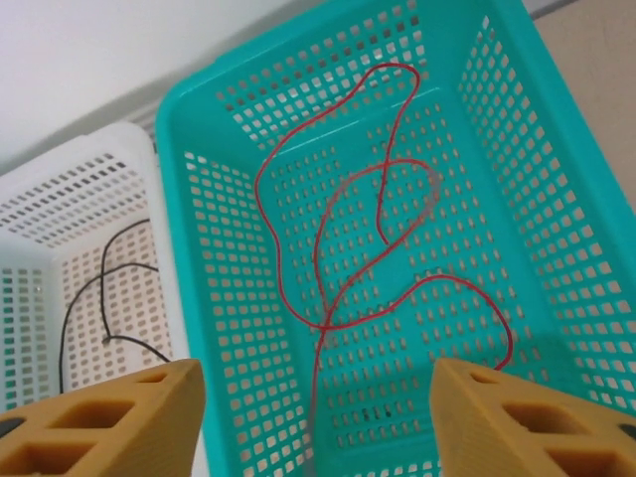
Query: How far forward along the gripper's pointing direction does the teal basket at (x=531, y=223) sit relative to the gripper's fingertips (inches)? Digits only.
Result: 7.1
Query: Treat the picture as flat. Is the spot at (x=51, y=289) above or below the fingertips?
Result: above
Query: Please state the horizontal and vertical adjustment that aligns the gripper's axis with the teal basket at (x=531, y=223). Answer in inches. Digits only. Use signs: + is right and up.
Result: [+5.8, -1.6]
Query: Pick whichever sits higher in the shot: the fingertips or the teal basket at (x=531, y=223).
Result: the teal basket at (x=531, y=223)
